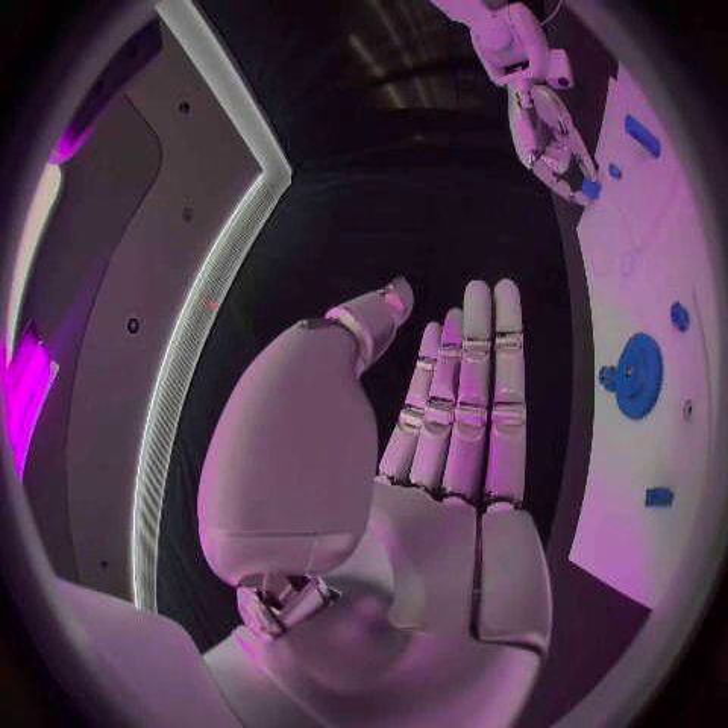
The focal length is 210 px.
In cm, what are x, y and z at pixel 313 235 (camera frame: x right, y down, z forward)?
(-31.2, -58.9, 106.6)

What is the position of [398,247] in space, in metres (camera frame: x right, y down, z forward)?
(0.129, -0.392, 0.807)

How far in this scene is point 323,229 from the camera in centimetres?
104.2

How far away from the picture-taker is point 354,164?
44.75 inches

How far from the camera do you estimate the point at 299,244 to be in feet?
3.512

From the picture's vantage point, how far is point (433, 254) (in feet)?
2.419

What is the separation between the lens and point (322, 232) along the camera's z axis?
1.041 metres

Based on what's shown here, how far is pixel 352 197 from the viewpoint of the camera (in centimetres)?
102.7

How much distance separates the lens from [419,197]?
0.840 m

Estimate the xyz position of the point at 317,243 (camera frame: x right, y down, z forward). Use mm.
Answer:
(-272, -528, 1028)

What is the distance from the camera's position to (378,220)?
0.894m

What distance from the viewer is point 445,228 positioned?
0.746 m

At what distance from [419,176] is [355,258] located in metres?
0.516
